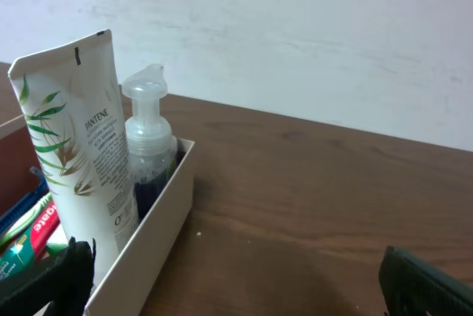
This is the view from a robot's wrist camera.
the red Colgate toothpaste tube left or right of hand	Left
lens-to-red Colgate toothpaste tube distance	25 cm
